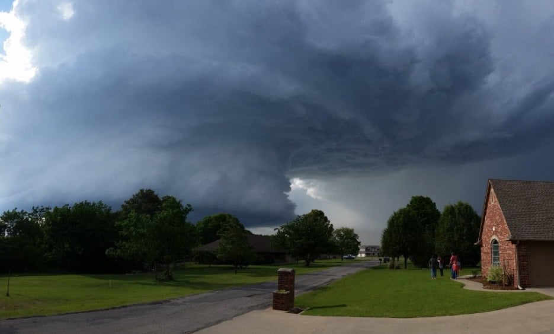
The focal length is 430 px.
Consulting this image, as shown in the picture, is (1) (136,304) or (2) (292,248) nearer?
(1) (136,304)

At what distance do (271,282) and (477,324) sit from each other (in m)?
23.4

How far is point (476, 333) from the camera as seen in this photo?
446 inches

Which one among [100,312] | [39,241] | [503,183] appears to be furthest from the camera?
[39,241]

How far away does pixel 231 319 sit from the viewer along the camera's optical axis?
14.9 metres

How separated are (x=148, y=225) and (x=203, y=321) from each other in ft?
86.2

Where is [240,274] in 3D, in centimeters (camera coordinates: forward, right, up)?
(4634, -396, -1164)

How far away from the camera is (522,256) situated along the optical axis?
22781mm

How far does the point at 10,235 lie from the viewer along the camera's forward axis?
71.1 metres

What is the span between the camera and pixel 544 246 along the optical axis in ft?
76.2

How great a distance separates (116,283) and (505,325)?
29.5m

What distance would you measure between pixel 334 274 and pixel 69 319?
111 feet

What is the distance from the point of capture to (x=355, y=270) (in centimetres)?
5347

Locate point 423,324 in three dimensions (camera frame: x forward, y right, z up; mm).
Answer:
(12727, 4354, -4653)

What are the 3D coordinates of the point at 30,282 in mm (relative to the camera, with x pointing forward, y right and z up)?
(34312, -19693, -9231)

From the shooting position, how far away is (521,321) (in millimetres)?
12539

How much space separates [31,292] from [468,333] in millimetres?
25310

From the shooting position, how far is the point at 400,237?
5903 cm

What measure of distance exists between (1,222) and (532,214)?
75.5m

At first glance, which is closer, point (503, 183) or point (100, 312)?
point (100, 312)

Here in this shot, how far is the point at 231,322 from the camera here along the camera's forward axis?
1419 cm

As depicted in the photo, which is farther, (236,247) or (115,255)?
(236,247)

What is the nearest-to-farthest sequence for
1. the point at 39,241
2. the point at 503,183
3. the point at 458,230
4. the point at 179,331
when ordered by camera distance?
the point at 179,331 < the point at 503,183 < the point at 458,230 < the point at 39,241
